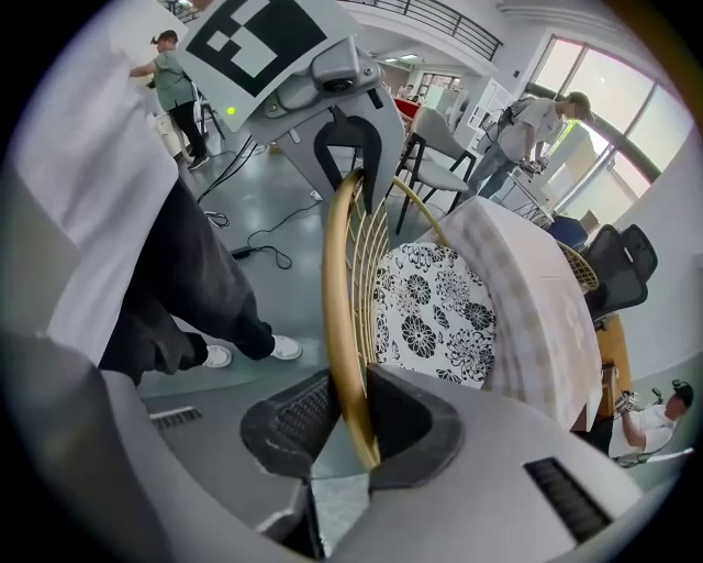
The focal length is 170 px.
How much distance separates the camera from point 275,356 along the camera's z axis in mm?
684

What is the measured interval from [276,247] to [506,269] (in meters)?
1.062

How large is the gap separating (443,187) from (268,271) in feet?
3.687

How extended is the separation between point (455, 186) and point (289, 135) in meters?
1.140

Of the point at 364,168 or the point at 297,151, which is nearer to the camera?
the point at 297,151

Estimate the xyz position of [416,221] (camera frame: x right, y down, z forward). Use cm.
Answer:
(51.3, -51.2, 128.2)

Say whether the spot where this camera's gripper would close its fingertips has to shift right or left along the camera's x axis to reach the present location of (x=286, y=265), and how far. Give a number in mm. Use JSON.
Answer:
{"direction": "left", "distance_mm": 390}

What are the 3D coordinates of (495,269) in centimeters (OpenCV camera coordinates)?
(33.1, -3.1, 31.9)

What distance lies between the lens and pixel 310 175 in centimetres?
12.8

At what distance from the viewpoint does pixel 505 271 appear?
0.959ft

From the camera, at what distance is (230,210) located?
3.318 ft

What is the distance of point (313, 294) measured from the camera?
0.860 metres

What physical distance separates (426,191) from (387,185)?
5.398ft

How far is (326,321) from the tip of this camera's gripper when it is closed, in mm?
33

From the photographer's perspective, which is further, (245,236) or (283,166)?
(283,166)

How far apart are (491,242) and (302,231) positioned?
100.2 cm

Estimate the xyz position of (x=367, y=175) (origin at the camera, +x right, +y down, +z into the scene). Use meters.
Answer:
(0.011, -0.098, 0.134)

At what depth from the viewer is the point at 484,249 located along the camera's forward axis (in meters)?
0.350

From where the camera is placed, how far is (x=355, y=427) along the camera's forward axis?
8.7cm

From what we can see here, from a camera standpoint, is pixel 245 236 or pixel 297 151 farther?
pixel 245 236

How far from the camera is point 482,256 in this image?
358 millimetres

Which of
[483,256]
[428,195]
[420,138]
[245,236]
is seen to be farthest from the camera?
[428,195]

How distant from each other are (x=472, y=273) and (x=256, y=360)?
35.33 inches

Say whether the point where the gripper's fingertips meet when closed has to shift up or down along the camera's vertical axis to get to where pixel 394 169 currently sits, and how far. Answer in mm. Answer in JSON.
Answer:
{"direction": "up", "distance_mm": 153}

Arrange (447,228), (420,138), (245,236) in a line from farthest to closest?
(245,236)
(420,138)
(447,228)

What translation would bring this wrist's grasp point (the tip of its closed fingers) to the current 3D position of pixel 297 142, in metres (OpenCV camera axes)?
(-0.039, -0.164, -0.004)

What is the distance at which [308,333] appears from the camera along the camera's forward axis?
0.767m
